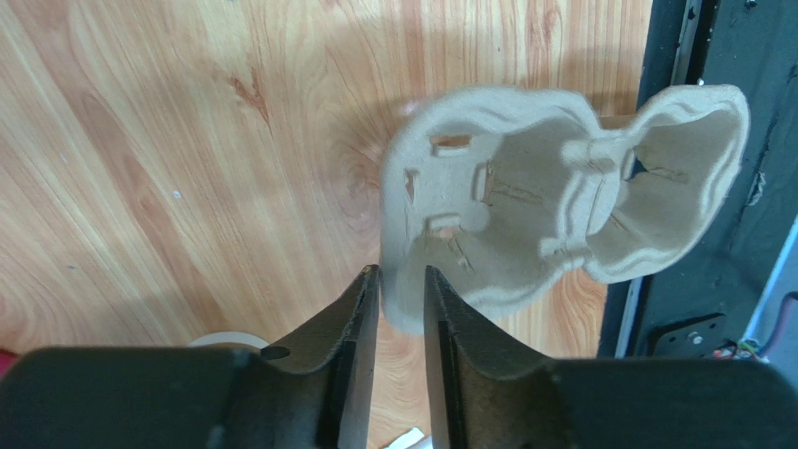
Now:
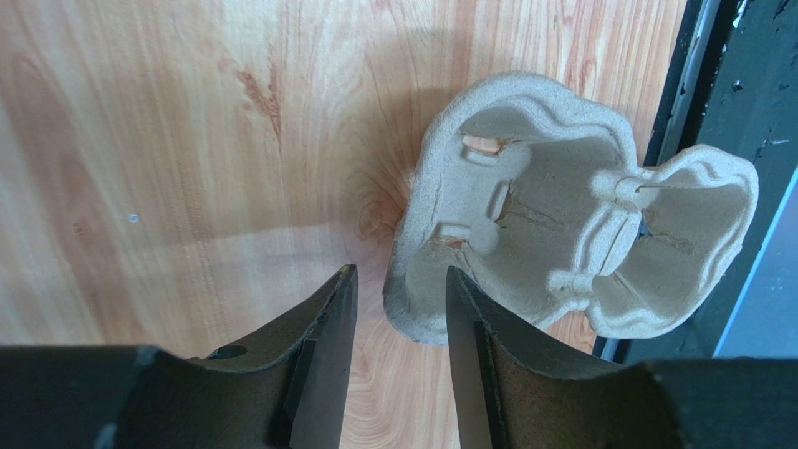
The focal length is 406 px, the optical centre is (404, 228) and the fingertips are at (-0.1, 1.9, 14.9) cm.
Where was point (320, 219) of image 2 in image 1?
[314, 183]
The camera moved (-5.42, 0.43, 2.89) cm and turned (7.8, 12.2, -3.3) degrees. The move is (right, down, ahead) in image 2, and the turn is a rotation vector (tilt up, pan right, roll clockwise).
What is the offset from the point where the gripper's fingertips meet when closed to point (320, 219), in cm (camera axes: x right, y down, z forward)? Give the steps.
Match in image 1: (314, 183)
Lens distortion: small
Without the rotation = (314, 183) rotated by (-7.8, -12.2, 3.3) degrees = (220, 229)
Shift in x = 220 - 320 = -100 px
Pixels from centre = 220 - 404 = -184 px
Depth = (focal length · move right - pixels from centre · move ahead) / shift = (406 · (-5.42) - (-184) · 2.89) / (-100) = (-2200.52 - (-531.76)) / (-100) = -1668.76 / (-100) = 16.7 cm
Right of the camera = (x - centre x) · depth / focal length = (320 - 404) · 16.7 / 406 = -3.5 cm
Down from the camera = (y - centre y) · depth / focal length = (219 - 228) · 16.7 / 406 = -0.4 cm
From the fingertips = (right, down, depth) - fingertips = (-3.5, -0.4, 16.7) - (-0.1, 1.9, 14.9) = (-3.4, -2.3, 1.8) cm
Would the fingertips close on that exact spot? no
